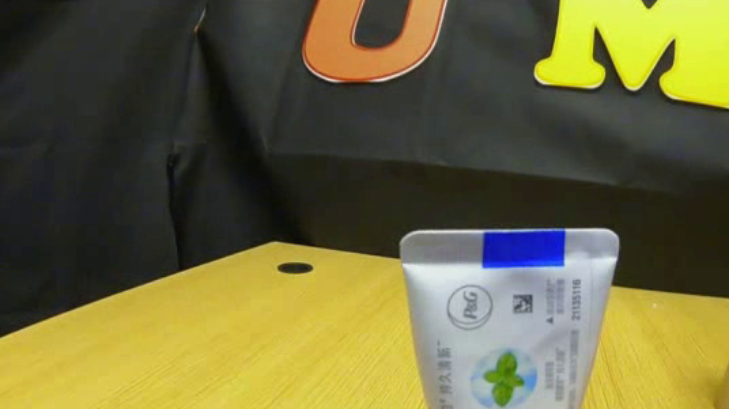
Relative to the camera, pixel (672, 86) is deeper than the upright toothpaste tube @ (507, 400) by 444 millimetres.
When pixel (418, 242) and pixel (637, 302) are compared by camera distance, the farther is pixel (637, 302).
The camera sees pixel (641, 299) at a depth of 495 millimetres.
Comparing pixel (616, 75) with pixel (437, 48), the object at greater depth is pixel (437, 48).
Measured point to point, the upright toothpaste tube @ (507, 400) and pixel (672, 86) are 671 millimetres apart.
